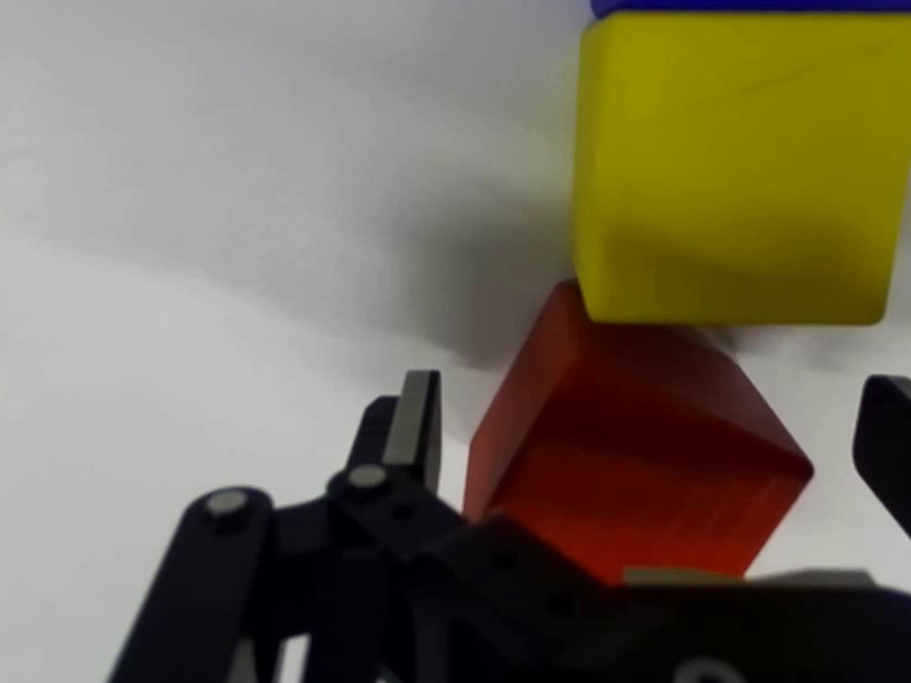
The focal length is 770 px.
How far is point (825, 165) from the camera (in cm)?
12.0
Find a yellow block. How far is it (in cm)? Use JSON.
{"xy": [749, 110], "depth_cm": 11.8}
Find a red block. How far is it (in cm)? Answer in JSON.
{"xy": [635, 453], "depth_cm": 13.8}
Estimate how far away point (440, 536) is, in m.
0.097
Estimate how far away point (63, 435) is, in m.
0.194
